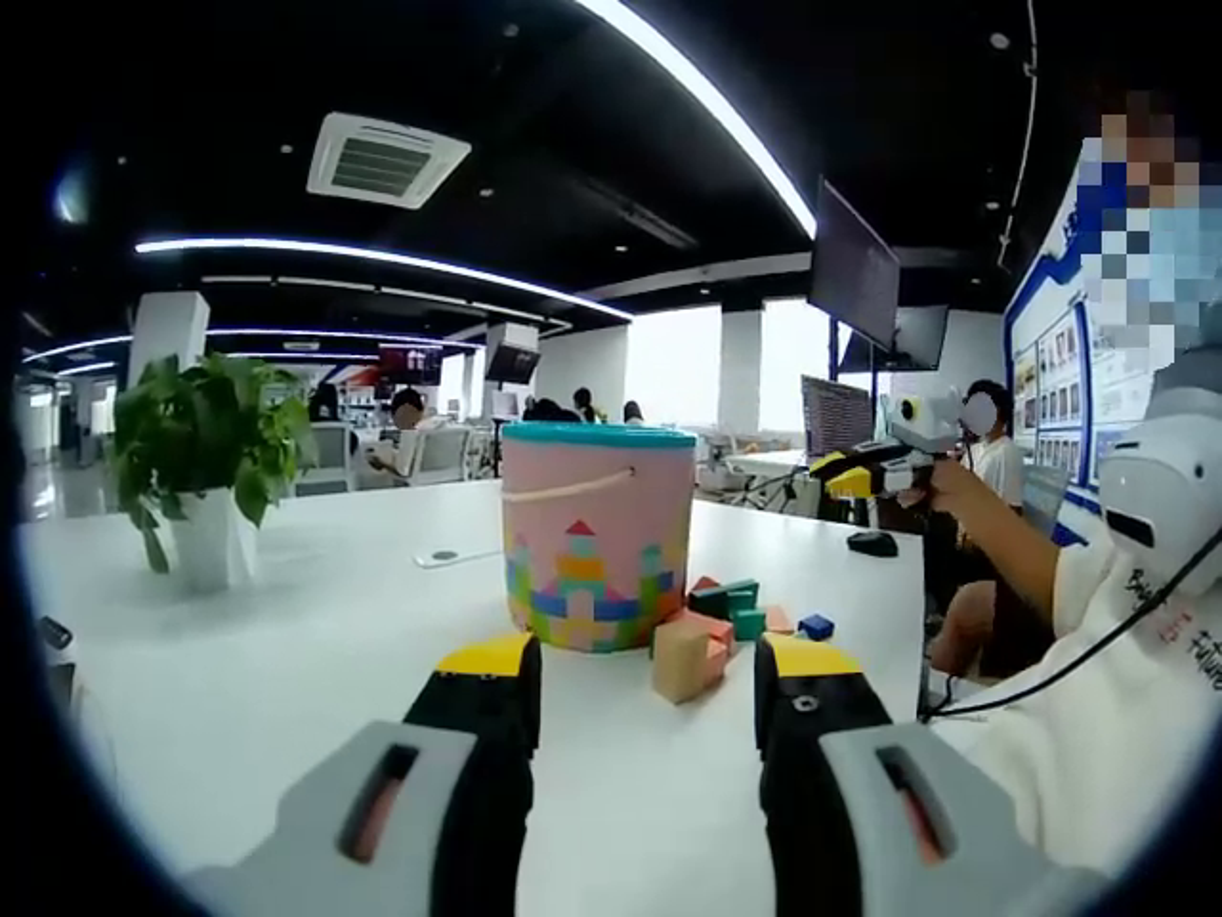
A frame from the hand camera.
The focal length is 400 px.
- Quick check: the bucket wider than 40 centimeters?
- No.
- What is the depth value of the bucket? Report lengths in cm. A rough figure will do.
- 32 centimeters.
